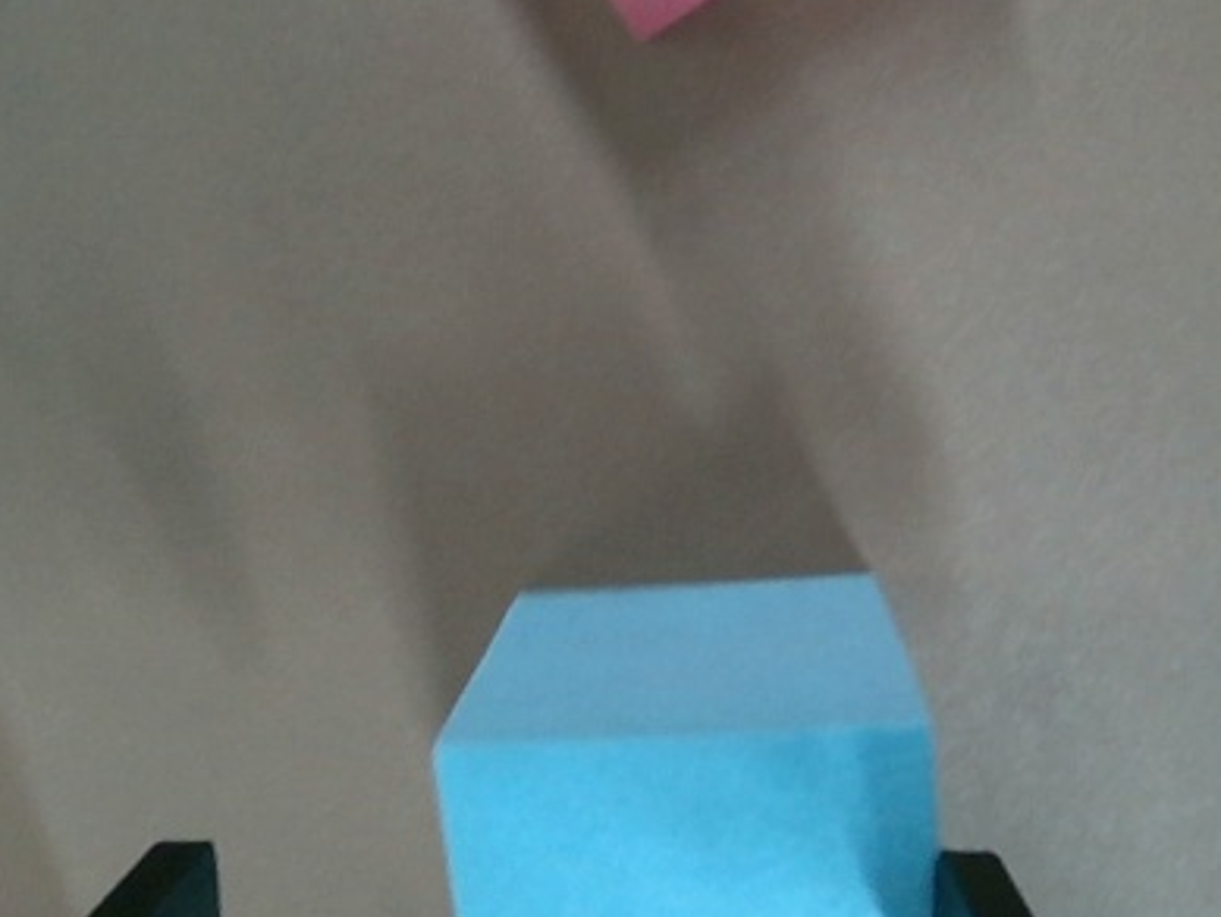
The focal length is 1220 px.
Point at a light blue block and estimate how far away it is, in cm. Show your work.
Pixel: (688, 774)
Opposite edges: (452, 894), (929, 870)
Size in the image = √((929 − 452)² + (894 − 870)²) = 478 px
Physical size ≈ 5.7 cm
Distance from the camera = focal length × physical size ÷ size in the image = 1220 × 5.7 ÷ 478 = 14.5 cm
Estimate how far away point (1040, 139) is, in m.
0.182
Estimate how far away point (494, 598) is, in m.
0.203
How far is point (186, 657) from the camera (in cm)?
21.0
